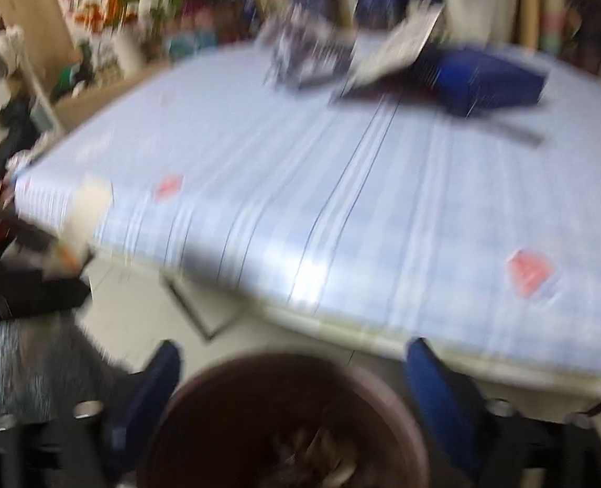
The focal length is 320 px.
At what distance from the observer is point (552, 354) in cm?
11.6

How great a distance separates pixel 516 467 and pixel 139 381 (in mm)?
103

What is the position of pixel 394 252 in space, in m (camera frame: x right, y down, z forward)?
(0.048, 0.004, 0.162)

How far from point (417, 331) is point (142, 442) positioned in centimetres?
12.7

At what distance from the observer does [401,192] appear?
0.631ft

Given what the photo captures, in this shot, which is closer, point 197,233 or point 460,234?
point 460,234

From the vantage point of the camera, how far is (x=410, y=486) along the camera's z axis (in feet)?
0.639

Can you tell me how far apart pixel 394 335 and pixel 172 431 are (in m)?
0.250

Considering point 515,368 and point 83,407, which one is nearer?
point 83,407

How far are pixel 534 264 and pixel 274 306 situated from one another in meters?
0.147

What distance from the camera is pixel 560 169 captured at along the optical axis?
0.189m

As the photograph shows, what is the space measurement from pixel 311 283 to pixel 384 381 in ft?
1.616

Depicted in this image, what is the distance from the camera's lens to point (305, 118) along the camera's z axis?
28.8cm

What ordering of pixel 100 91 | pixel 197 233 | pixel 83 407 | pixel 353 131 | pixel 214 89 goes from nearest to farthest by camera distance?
pixel 83 407, pixel 197 233, pixel 353 131, pixel 214 89, pixel 100 91

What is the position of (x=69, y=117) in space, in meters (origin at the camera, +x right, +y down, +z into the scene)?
(-1.114, -0.635, 1.186)

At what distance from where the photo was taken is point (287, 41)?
0.301 m

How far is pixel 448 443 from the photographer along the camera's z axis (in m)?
0.074

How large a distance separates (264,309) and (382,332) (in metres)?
0.069

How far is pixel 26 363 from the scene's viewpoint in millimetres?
93

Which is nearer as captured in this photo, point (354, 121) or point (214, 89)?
point (354, 121)

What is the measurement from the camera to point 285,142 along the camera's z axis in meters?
0.259

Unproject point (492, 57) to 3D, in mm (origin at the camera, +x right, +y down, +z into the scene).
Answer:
(218, -215, 273)

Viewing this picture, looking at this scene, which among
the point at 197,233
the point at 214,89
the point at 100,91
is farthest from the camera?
the point at 100,91
